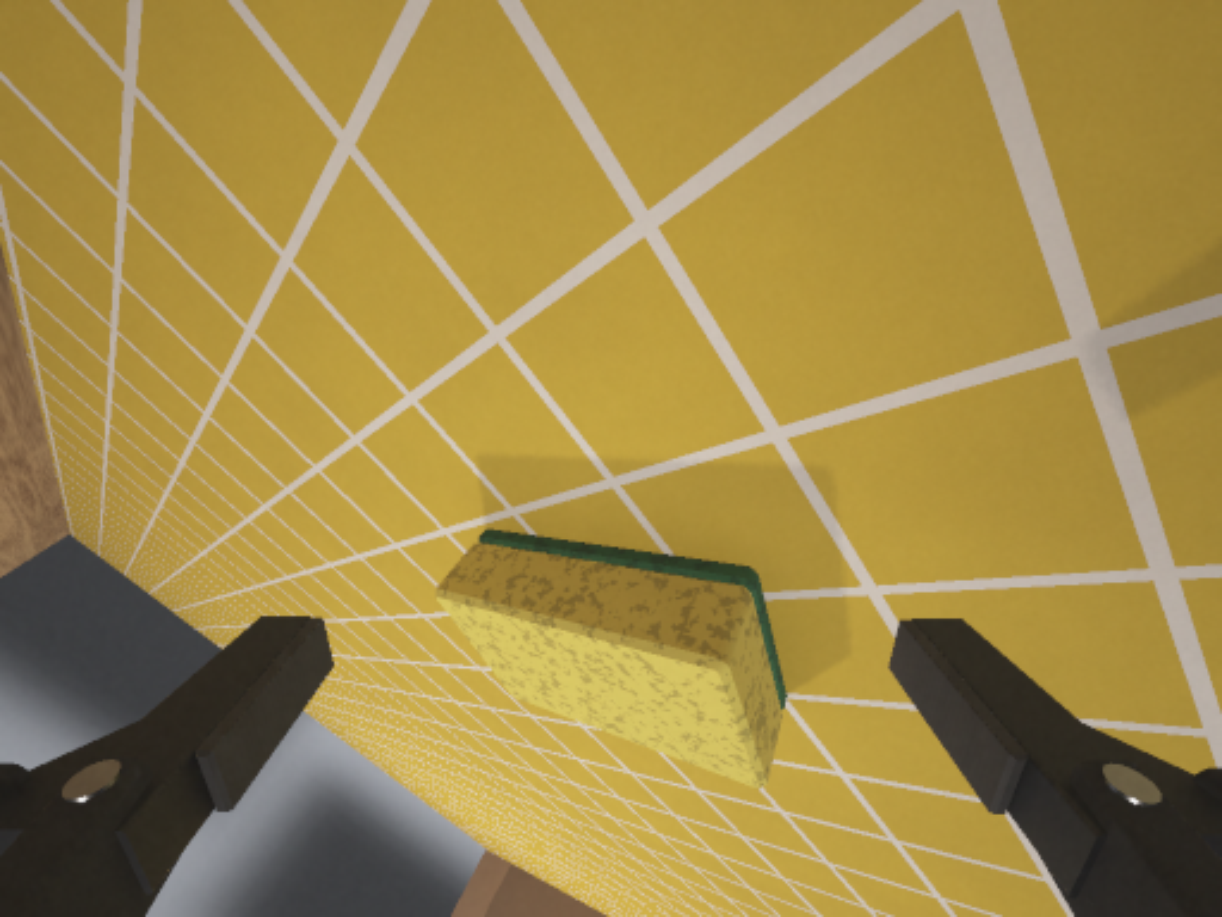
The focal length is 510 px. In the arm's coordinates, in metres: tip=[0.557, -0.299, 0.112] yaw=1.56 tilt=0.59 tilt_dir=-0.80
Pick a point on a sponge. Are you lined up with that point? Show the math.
Sponge: pixel (628, 643)
Where the gripper would land: (704, 457)
Gap right in the picture ≈ -0.006 m
Gap up in the picture ≈ -0.042 m
Picture right, in the arm's axes = (cos(yaw), sin(yaw)) = (cos(1.56), sin(1.56)) = (0.011, 1.000)
Picture up, in the arm's axes = (-sin(yaw), cos(yaw)) = (-1.000, 0.011)
Move = gap right * picture right + gap up * picture up = -0.006 * (0.011, 1.000) + (-0.042) * (-1.000, 0.011) = (0.042, -0.006) m
New position = tip + move = (0.557, -0.299) + (0.042, -0.006) = (0.599, -0.305) m
Distance to move = sqrt(0.042^2 + (-0.006)^2) = 0.042 m
Lined up (within 0.02 m)? 0.042 >= 0.02, so no
